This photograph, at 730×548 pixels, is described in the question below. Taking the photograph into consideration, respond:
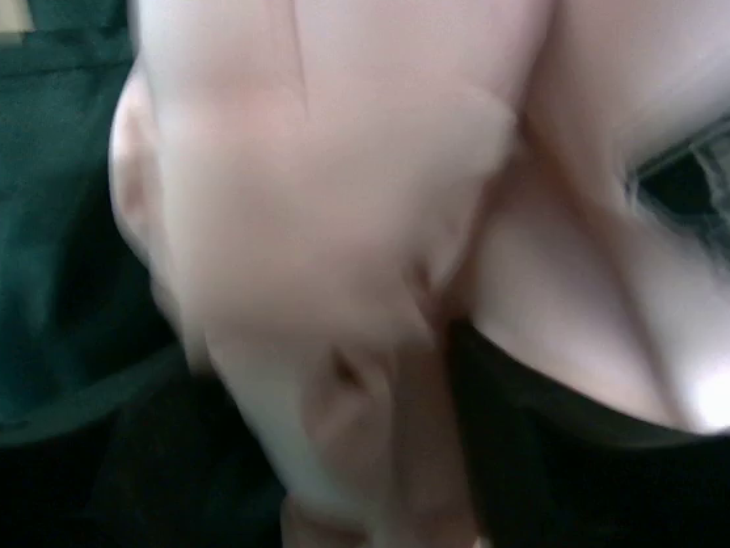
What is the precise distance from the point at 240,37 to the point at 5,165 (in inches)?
2.52

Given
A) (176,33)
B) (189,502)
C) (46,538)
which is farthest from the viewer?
(189,502)

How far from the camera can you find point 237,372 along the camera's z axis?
0.108m

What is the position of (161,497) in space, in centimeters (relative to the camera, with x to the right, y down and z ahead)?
(-3.8, 4.2, 9.7)

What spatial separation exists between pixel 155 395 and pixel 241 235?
0.033 metres

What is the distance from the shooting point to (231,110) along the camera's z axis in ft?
0.298

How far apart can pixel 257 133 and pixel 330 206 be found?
0.019 meters

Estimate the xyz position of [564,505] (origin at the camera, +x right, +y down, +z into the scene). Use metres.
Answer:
(0.025, 0.029, 0.065)

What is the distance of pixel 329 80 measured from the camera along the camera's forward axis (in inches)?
3.65

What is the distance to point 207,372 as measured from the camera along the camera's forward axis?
11.2cm

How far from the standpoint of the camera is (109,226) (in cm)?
12.1

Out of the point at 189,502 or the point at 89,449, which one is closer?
the point at 89,449

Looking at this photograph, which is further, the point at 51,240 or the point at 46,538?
the point at 51,240

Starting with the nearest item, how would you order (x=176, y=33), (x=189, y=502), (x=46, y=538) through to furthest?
(x=46, y=538) < (x=176, y=33) < (x=189, y=502)

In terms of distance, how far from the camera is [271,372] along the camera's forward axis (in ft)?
0.350

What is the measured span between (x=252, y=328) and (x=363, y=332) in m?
0.023

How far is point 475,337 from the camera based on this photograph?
127mm

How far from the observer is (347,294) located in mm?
104

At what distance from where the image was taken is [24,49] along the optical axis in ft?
0.350

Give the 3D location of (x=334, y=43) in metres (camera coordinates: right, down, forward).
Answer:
(-0.005, -0.041, 0.091)

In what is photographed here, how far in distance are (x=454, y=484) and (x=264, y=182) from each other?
0.091 meters

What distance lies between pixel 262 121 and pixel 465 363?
6.9cm

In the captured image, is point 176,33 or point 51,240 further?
point 51,240
